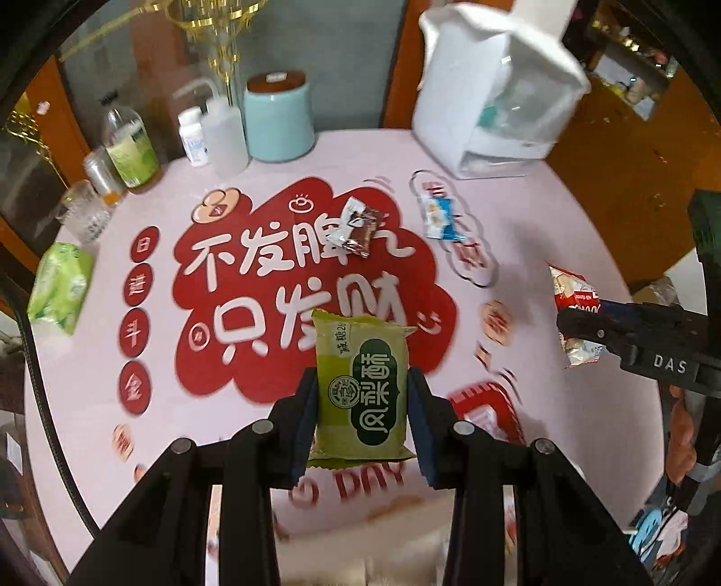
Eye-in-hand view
- line length the pink counter seen at (563, 217) to the point at (368, 135): 415 mm
- the pink counter seen at (563, 217) camera depth: 424 mm
- the green rectangular foil pastry packet seen at (361, 388) z distance from camera: 105 mm
- farther of the point at (442, 443) and the point at (352, 459): the point at (352, 459)
- camera range to the point at (504, 91): 275 mm
- range the point at (352, 459) to the green rectangular foil pastry packet seen at (361, 388): 30 mm
